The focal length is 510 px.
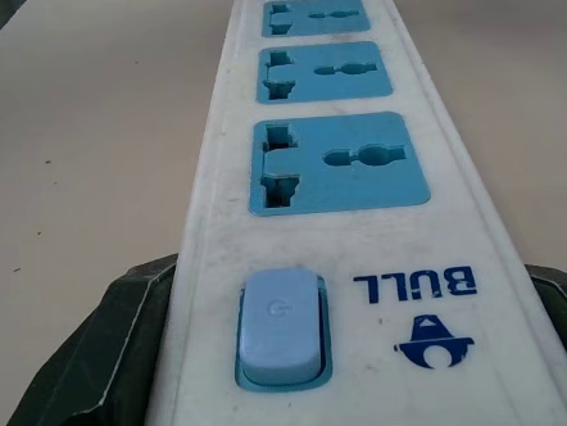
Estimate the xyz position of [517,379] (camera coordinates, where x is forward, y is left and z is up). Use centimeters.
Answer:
(6.2, -3.0, -2.1)

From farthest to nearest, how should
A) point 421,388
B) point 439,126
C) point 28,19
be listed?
point 28,19 > point 439,126 > point 421,388

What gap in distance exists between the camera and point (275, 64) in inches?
5.74

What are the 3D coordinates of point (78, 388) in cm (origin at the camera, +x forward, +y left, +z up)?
(6.0, 2.4, -2.1)

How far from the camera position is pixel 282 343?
66 millimetres

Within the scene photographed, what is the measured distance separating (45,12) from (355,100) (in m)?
0.226

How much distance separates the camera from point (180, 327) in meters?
0.072

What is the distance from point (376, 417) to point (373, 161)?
58mm

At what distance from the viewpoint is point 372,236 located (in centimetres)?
8.2

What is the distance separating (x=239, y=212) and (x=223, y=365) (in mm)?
31

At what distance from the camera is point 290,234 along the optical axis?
0.277 feet

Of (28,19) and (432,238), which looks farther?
(28,19)

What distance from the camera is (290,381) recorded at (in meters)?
0.064

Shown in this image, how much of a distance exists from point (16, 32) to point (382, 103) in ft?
0.719

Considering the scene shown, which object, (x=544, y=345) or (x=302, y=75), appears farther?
(x=302, y=75)

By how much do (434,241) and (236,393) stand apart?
3.9cm

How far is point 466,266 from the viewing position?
7.6 cm

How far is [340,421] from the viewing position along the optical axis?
61mm

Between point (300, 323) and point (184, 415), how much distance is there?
0.061 feet

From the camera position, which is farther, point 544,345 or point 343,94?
point 343,94

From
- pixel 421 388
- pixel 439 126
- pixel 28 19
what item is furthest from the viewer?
pixel 28 19

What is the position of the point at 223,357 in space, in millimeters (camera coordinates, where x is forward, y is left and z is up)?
(68, 8, -19)

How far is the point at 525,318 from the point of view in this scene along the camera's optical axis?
0.068 meters
